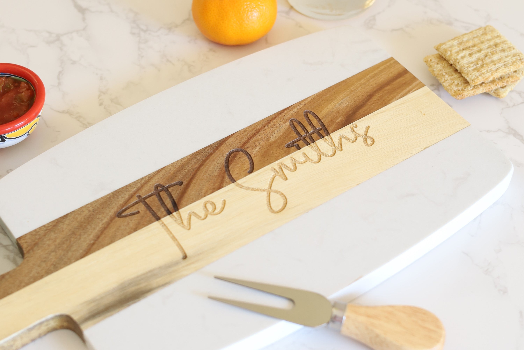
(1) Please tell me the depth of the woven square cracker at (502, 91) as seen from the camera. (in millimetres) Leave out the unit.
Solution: 434
